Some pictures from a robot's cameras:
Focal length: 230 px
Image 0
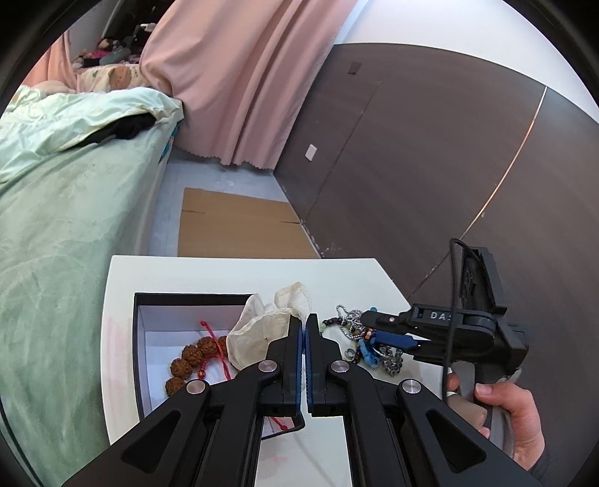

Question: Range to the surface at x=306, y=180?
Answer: 131.4 cm or so.

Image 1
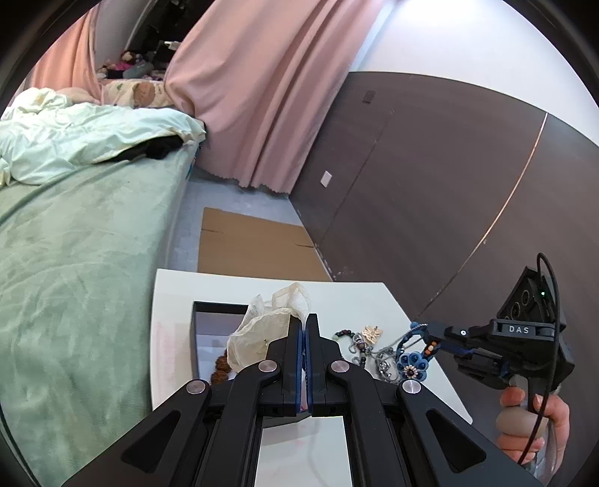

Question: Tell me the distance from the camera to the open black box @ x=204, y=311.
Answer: It's about 20.4 cm away.

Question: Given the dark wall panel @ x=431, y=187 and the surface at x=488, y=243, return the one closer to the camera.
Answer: The surface at x=488, y=243 is closest.

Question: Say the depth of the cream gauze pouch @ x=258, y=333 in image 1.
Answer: Close to 12.6 cm.

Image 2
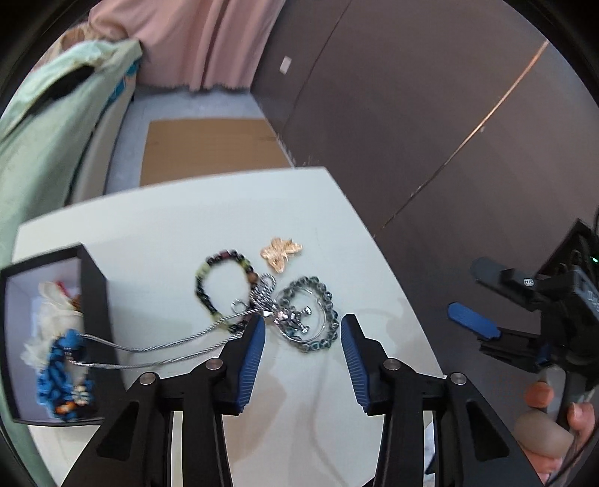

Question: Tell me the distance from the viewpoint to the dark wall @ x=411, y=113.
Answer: 47.5 cm from the camera.

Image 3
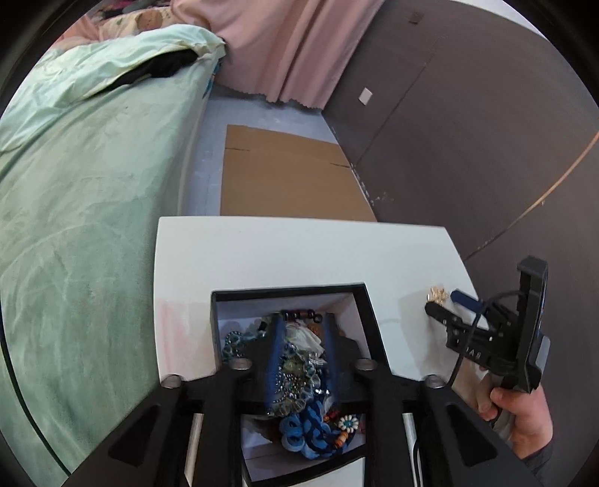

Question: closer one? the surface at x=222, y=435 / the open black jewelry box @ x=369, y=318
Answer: The surface at x=222, y=435 is in front.

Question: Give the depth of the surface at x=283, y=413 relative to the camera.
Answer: 11.8 cm, roughly.

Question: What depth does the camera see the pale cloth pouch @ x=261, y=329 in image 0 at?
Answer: 12.6 cm or so.

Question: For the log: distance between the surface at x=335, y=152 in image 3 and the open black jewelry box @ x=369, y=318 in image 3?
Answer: About 125.1 cm apart.

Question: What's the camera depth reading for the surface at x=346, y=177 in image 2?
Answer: Roughly 75.0 cm from the viewpoint.

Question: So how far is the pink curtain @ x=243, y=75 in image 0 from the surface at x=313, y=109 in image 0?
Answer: About 51.0 cm.

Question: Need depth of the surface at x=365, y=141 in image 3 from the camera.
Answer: Approximately 106.0 cm.

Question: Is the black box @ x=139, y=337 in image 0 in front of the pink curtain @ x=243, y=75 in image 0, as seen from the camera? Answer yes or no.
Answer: Yes.

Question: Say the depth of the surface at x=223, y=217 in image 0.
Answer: The depth is 107.8 cm.

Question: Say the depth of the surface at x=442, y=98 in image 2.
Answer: 38.5 cm, roughly.

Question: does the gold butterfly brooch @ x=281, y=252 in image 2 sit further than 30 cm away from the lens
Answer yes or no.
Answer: No.

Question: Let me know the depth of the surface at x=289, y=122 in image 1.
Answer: It's roughly 136.6 cm from the lens.

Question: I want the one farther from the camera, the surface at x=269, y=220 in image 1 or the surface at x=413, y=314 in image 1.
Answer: The surface at x=269, y=220 in image 1, by depth.

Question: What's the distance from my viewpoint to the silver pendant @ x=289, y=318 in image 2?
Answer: It's about 19.3 cm away.

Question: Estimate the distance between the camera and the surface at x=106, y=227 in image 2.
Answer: Close to 16.4 cm.

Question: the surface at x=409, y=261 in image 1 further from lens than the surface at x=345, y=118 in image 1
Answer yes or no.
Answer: No.

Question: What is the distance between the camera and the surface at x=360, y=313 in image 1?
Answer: Its depth is about 37.6 cm.

